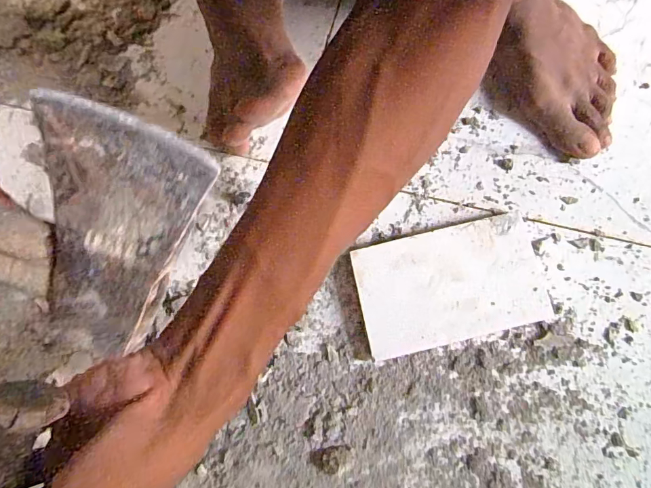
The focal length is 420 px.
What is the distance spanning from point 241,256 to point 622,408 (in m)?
0.296

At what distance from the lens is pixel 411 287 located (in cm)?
32.5

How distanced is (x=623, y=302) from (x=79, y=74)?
1.721ft

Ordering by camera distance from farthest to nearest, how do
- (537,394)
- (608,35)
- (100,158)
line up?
(608,35) > (537,394) > (100,158)

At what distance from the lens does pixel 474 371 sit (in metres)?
0.313

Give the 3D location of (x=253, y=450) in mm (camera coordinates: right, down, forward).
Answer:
(-50, 150, 319)

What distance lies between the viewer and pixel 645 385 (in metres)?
0.289

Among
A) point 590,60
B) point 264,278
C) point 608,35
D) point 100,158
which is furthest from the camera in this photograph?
point 608,35

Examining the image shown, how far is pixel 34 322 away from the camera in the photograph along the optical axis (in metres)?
0.373

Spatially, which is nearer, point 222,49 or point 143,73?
point 222,49

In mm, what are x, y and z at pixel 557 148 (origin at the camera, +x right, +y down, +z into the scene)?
(204, -84, 342)

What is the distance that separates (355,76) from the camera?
0.195 m

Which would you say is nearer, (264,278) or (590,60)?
(264,278)

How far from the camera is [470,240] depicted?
1.075 feet

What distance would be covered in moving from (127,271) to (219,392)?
0.075m

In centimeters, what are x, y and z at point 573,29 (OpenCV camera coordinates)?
(22.1, -19.1, 34.3)

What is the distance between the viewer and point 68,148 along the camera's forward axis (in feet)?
0.545

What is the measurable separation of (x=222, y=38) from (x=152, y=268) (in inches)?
9.41

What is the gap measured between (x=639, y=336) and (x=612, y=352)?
0.025 m

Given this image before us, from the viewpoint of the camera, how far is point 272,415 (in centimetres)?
32.4

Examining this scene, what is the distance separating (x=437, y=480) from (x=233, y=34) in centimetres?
37.1

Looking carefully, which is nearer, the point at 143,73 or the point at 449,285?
the point at 449,285

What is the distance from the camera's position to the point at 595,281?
0.313 meters
